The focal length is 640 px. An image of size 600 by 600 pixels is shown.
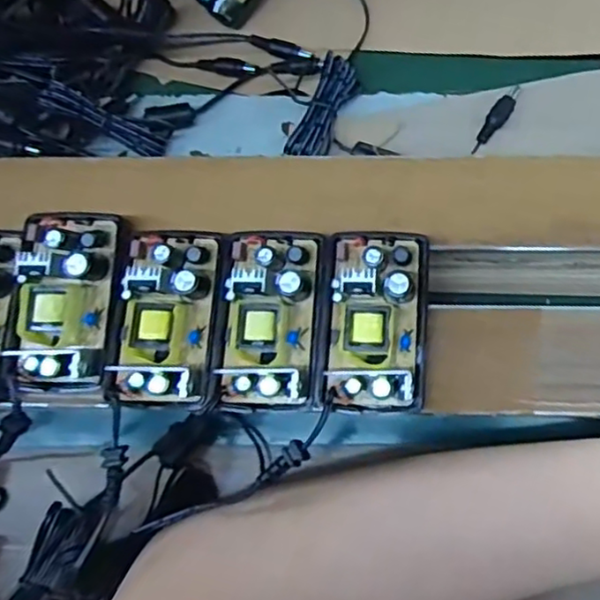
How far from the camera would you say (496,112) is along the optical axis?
0.34 metres

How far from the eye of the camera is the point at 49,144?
367 millimetres

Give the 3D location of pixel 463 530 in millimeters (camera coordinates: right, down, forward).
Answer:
(72, 97, 286)

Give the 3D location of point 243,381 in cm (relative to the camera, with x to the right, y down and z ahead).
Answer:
(-2.2, 3.3, 30.1)

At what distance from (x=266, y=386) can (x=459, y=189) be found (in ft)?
0.42

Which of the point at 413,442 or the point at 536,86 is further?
the point at 536,86

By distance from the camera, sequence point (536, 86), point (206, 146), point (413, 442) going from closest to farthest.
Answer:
1. point (413, 442)
2. point (536, 86)
3. point (206, 146)

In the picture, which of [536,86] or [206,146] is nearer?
[536,86]

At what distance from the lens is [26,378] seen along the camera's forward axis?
329 mm

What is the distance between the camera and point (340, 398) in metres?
0.29

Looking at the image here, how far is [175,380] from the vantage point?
11.80 inches

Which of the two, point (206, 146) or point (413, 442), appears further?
point (206, 146)

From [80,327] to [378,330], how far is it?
0.14 meters

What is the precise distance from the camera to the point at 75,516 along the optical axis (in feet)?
1.18

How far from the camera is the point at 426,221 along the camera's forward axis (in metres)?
0.31

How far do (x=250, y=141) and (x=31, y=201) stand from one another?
4.69 inches

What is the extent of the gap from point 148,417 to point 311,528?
0.09m

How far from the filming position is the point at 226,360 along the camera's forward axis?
0.31m

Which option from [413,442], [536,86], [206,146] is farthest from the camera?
[206,146]

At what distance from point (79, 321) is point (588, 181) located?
0.25m

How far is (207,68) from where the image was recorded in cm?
40.9

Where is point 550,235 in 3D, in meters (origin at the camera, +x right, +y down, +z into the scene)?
(0.124, -0.032, 0.302)

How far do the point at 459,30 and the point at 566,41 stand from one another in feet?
0.22
